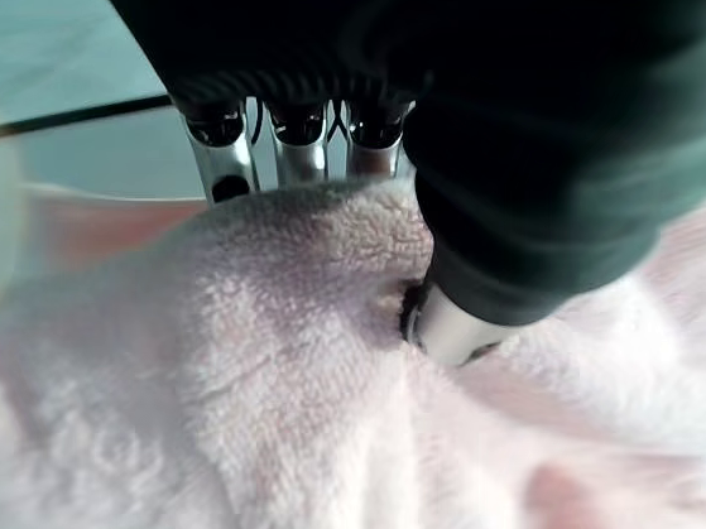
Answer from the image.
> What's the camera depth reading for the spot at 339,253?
Roughly 115 mm
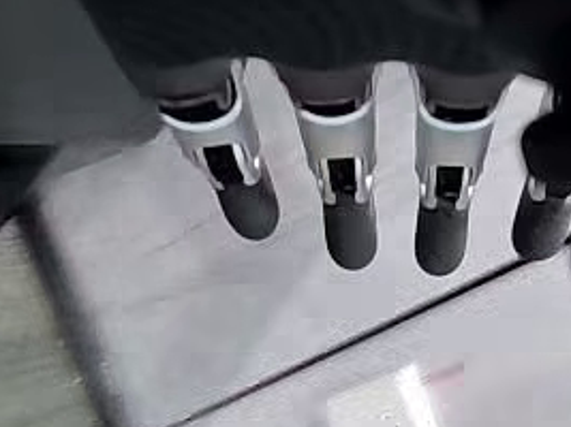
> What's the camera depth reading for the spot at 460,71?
Roughly 78 mm
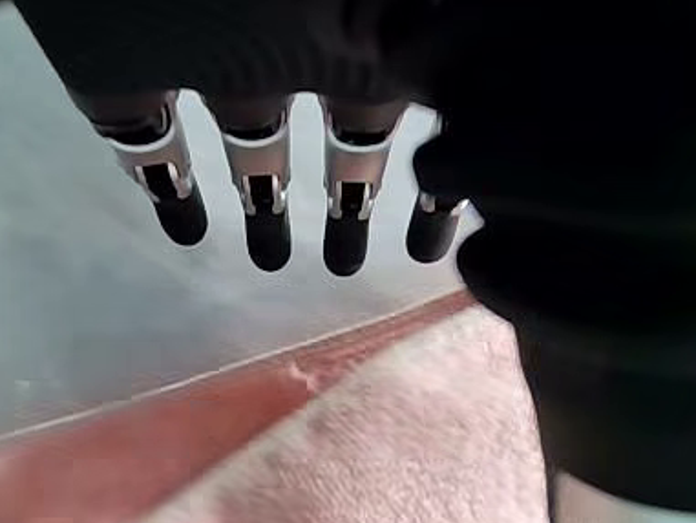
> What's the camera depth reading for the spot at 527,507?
Roughly 172 mm
